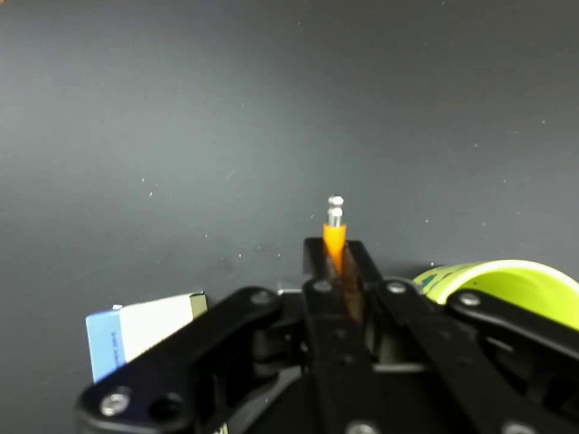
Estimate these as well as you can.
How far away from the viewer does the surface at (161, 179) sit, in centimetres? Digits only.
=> 33.6
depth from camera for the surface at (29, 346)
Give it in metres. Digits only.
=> 0.325
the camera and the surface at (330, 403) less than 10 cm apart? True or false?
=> true
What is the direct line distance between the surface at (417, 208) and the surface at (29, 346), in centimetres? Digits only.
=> 30.9
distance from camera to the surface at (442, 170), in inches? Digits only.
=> 12.9
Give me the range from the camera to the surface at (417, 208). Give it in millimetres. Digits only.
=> 326
